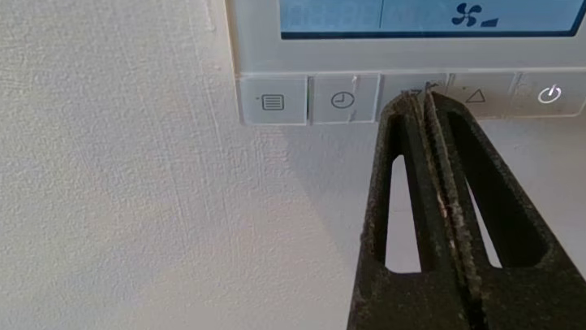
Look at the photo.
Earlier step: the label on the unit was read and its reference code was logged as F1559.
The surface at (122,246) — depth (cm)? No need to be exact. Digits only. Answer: 19
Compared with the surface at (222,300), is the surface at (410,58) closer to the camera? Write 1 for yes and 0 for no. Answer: 1
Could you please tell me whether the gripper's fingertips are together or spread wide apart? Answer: The gripper's fingertips are together.
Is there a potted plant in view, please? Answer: No, there is no potted plant in view.
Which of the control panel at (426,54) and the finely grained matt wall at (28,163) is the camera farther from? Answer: finely grained matt wall
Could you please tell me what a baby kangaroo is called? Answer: A baby kangaroo is called a joey.
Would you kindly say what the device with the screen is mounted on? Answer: A pale, textured wall
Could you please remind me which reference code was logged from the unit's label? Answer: The reference code logged from the label was F1559.
